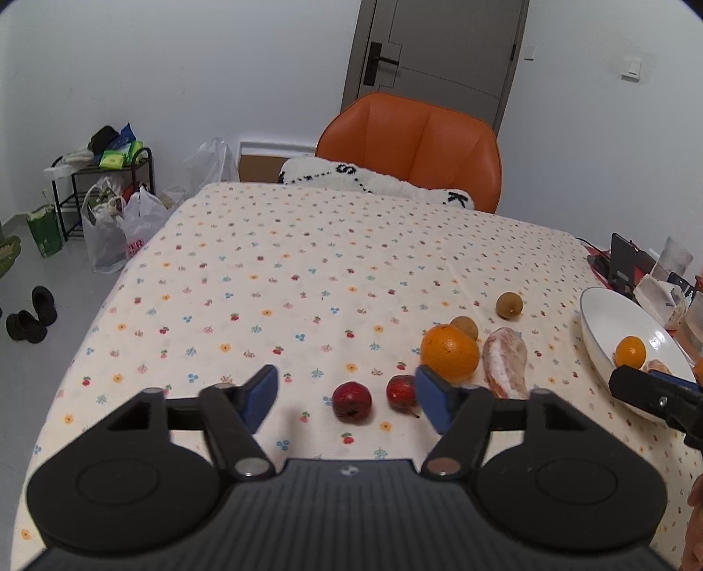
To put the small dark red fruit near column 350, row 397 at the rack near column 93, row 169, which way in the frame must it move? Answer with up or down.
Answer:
Up
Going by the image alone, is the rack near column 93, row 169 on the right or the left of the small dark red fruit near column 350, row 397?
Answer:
Left
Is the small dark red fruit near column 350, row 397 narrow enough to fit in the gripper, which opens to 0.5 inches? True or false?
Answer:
False
